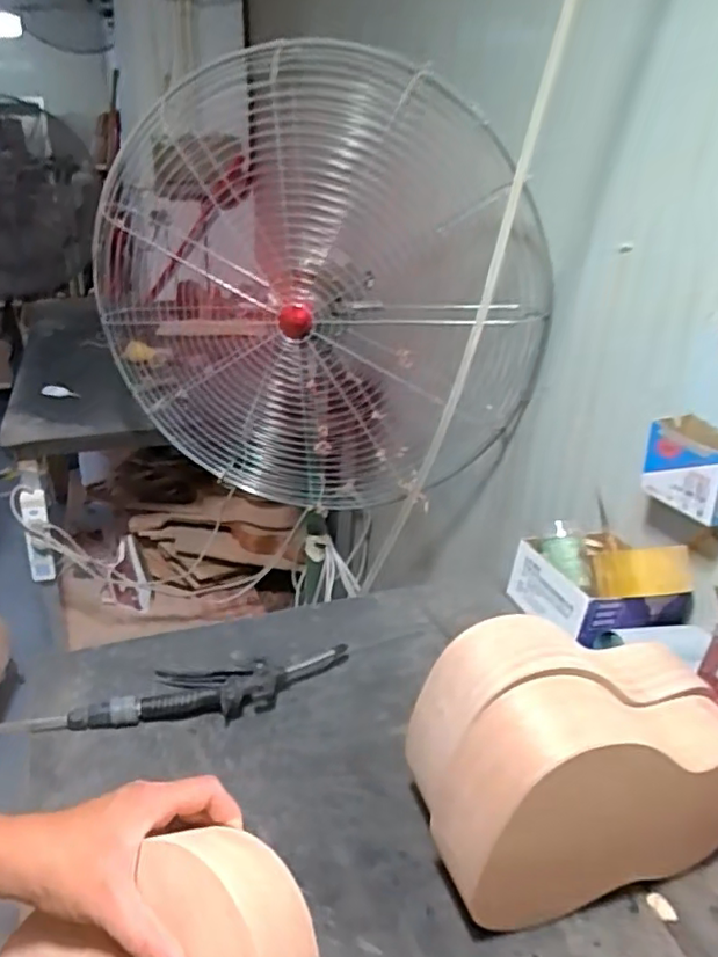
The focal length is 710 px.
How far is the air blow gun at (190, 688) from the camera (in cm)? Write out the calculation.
Endpoints: (68, 713), (331, 669)
Actual span ~ 30.4 cm
Span in pixels = sqrt((331 - 68)**2 + (713 - 669)**2) = 267 px
Depth = focal length * actual span / span in pixels = 710 * 30.4 / 267 = 80.8 cm
